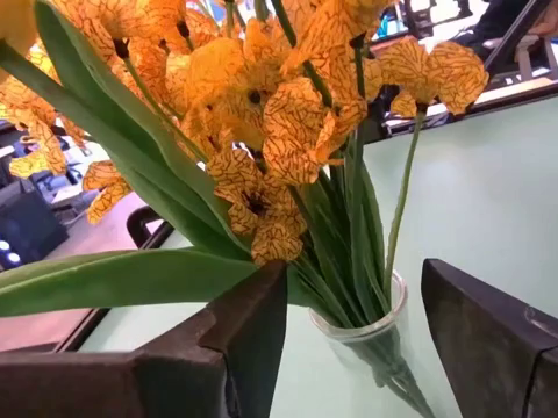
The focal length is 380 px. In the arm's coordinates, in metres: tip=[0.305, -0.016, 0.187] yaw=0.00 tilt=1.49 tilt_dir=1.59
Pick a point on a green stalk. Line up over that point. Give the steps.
Green stalk: at (387, 285)
Spot straight below the gripper: below the image
Offset right in the image ≈ 0.009 m
Offset up in the image ≈ 0.043 m
Image right, in the arm's axes = (cos(yaw), sin(yaw)) = (cos(0.00), sin(0.00)) = (1.000, 0.000)
Image up, in the arm's axes = (-sin(yaw), cos(yaw)) = (0.000, 1.000)
Move = offset right × image right + offset up × image up = 0.009 × (1.000, 0.000) + 0.043 × (0.000, 1.000) = (0.009, 0.043) m
Goal = tip + move = (0.305, -0.016) + (0.009, 0.043) = (0.314, 0.027) m
Distance to move = √(0.009² + 0.043²) = 0.044 m
Lined up before the move (within 0.02 m)? 0.044 ≥ 0.02, so no
